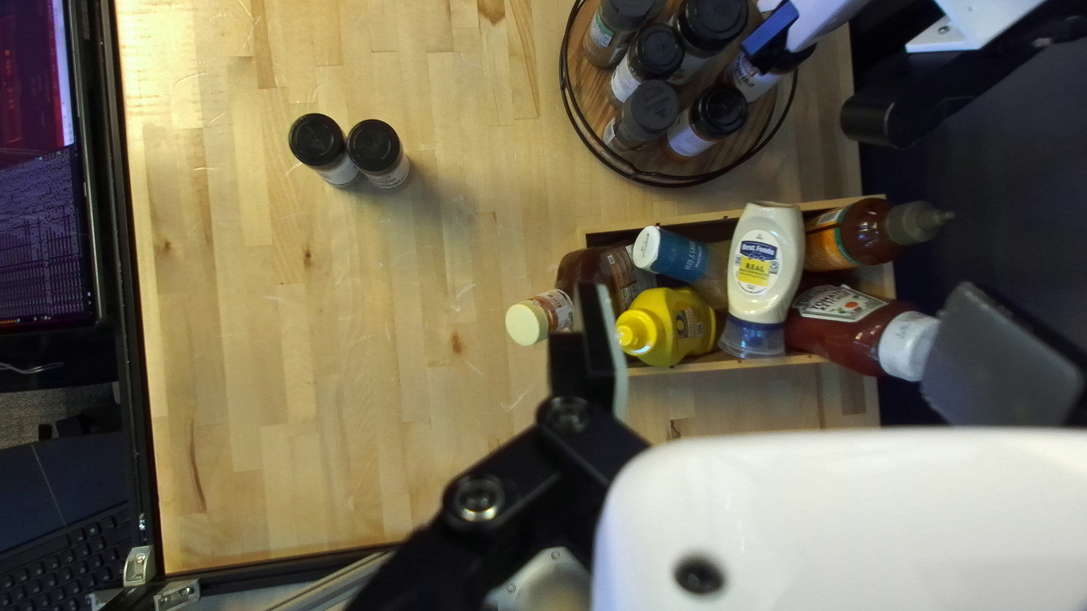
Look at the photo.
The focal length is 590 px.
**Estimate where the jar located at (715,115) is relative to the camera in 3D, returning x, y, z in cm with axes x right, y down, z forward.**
(15.7, -15.4, 50.7)

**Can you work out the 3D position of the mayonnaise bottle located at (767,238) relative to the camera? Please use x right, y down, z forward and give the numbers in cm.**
(20.2, -4.9, 50.8)

